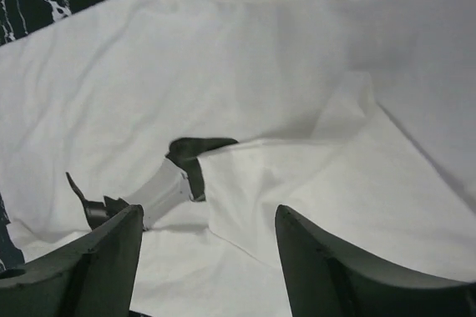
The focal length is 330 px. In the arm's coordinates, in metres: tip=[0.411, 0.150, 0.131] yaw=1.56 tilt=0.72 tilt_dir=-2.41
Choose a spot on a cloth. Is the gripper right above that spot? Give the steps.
Cloth: pixel (240, 53)
Where the gripper would land: (290, 146)
Error right in the picture ~ -0.042 m
Error up in the picture ~ 0.066 m
Picture right, in the arm's axes = (cos(yaw), sin(yaw)) = (cos(1.56), sin(1.56)) = (0.011, 1.000)
Picture up, in the arm's axes = (-sin(yaw), cos(yaw)) = (-1.000, 0.011)
Move = error right * picture right + error up * picture up = -0.042 * (0.011, 1.000) + 0.066 * (-1.000, 0.011) = (-0.066, -0.041) m
Goal = tip + move = (0.411, 0.150) + (-0.066, -0.041) = (0.345, 0.109) m
Distance to move = sqrt((-0.066)**2 + (-0.041)**2) = 0.078 m
Lined up (within 0.02 m)? 0.078 >= 0.02, so no
